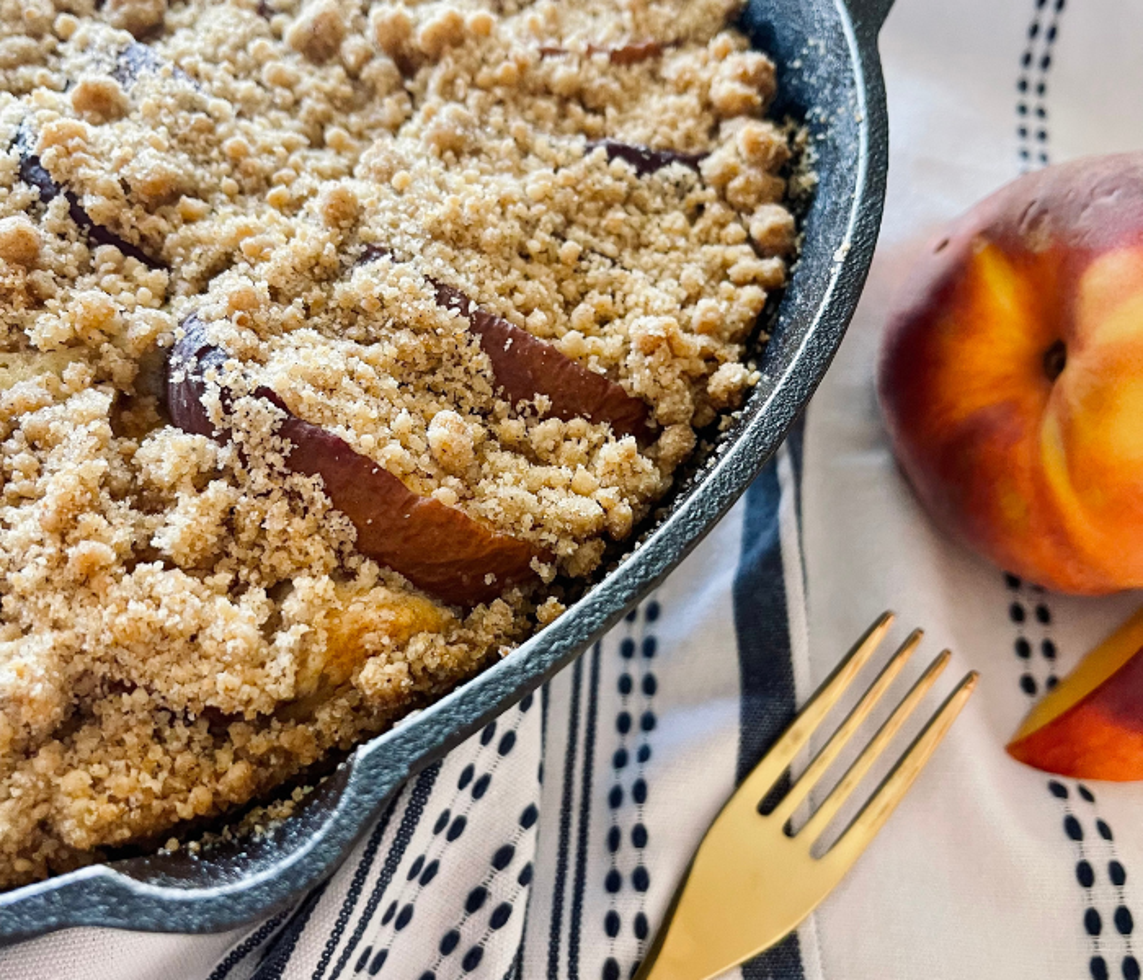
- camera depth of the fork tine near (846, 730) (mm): 258
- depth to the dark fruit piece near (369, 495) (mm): 215
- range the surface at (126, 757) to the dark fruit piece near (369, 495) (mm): 51
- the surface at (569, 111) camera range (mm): 262
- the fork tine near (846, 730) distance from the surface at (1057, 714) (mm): 40
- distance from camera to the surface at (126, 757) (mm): 205
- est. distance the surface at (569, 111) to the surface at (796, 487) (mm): 85
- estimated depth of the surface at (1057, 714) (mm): 264
